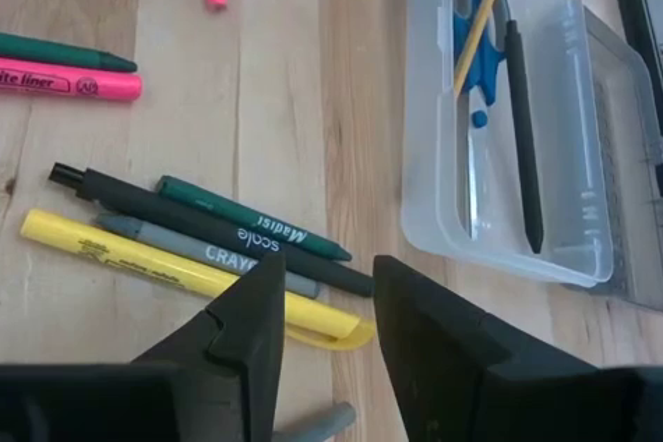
### How far forward is the yellow highlighter near (120, 250), measured from the fingertips along where the gripper points?
3.2 cm

### Is the yellow highlighter near (120, 250) within 4.6 cm of the gripper's line of approach?
No

